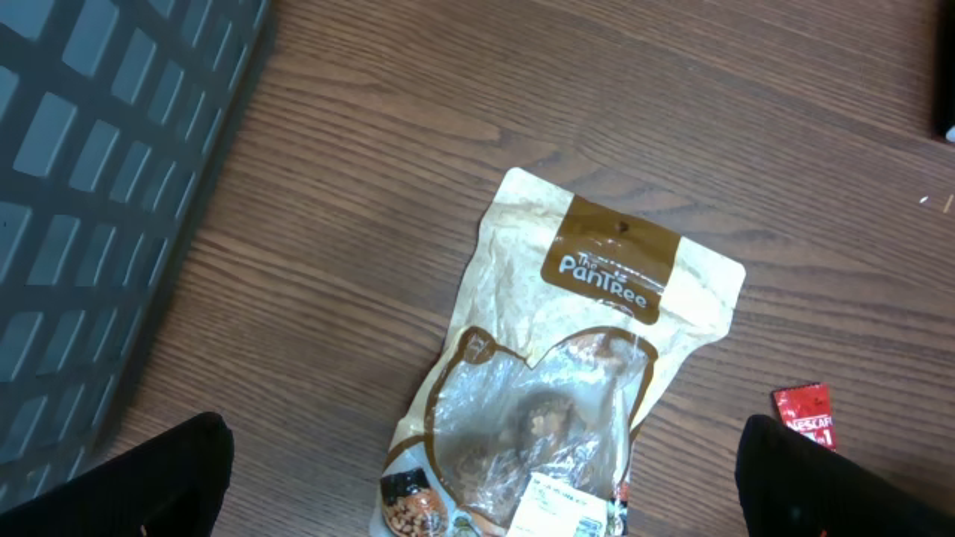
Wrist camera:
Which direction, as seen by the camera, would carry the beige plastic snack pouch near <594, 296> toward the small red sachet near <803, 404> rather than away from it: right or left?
Right.

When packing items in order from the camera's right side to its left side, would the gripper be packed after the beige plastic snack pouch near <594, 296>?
Yes.

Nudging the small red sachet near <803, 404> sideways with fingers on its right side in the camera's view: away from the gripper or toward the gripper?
Toward the gripper.

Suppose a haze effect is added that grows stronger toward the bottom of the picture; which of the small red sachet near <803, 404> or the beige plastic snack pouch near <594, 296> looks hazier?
The small red sachet.

